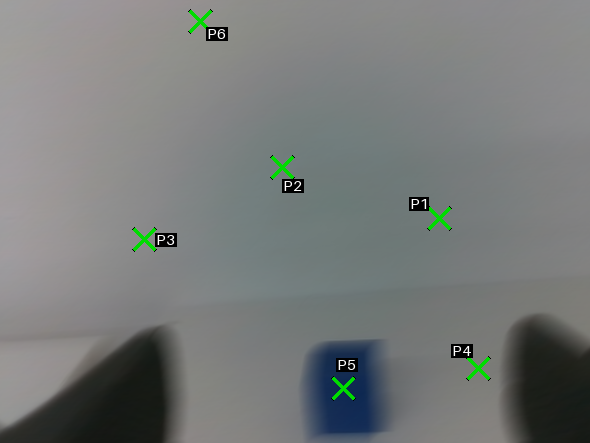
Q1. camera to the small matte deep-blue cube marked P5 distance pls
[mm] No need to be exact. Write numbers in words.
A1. four hundred eleven millimetres

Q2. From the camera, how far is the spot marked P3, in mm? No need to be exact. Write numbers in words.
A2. six hundred forty-seven millimetres

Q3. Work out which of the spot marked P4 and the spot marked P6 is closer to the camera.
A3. the spot marked P4

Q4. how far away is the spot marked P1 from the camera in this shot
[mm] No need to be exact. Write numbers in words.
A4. six hundred twenty-three millimetres

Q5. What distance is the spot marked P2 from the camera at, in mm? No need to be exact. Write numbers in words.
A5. six hundred fourteen millimetres

